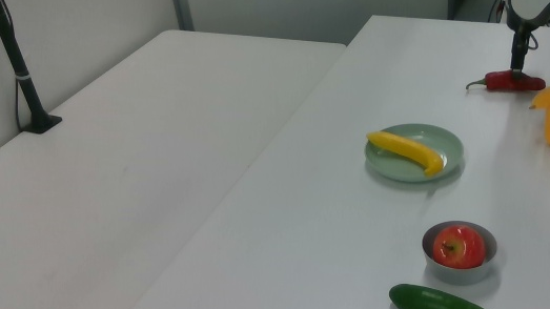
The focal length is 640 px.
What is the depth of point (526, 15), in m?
1.215
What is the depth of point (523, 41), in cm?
141.0
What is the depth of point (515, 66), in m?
1.427
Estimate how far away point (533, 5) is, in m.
1.190
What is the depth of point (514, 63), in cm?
142.7
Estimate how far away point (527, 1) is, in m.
1.194
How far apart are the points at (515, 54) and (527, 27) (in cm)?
5.9
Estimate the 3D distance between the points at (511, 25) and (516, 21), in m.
0.020
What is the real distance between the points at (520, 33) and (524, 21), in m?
0.031
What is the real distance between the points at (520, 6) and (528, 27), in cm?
18.4
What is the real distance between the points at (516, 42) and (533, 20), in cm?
19.7
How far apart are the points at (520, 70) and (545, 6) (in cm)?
28.4
